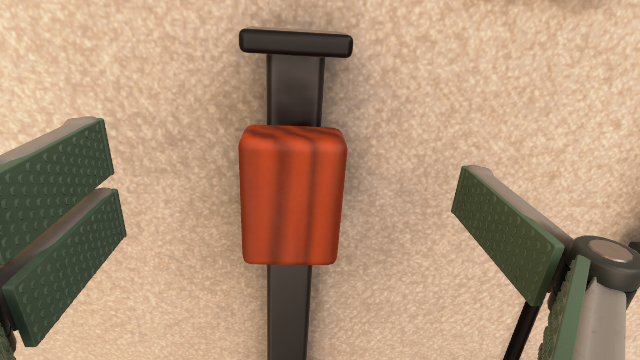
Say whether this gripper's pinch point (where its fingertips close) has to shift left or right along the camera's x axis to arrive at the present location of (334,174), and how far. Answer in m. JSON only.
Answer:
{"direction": "right", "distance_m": 0.020}

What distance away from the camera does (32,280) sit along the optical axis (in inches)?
4.60

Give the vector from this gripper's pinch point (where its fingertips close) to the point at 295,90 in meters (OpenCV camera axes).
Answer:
(0.001, -0.048, 0.009)

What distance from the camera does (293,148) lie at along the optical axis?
161 millimetres

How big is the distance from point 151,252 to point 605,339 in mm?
246

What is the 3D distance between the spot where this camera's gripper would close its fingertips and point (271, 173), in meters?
0.015

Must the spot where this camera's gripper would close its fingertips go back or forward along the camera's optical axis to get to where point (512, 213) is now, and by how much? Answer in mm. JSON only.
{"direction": "back", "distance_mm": 38}

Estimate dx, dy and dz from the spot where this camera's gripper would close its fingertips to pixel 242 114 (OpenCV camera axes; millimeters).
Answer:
(-32, -41, 36)

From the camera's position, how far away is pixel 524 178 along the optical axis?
235 mm

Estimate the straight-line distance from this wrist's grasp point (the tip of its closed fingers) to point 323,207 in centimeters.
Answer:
1.8

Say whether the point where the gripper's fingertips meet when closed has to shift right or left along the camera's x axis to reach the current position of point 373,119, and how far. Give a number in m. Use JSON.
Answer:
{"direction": "right", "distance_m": 0.045}

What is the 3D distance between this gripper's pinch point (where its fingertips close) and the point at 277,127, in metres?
0.029

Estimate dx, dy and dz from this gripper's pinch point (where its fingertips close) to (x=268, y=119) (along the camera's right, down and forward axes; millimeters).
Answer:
(-14, -34, 15)

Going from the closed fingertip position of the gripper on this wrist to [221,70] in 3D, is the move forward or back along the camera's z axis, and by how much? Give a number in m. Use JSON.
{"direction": "forward", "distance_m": 0.025}

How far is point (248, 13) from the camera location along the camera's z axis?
19.0 centimetres

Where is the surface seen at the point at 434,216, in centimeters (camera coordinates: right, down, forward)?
(7.7, 2.5, 24.4)

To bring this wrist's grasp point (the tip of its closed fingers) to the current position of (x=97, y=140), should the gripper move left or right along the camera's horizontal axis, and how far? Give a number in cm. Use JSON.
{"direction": "left", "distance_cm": 8.0}

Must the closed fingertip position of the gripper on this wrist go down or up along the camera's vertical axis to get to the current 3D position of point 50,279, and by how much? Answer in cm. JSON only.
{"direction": "down", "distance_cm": 3.2}

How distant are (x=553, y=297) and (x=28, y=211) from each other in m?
0.176

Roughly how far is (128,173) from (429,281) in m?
0.220
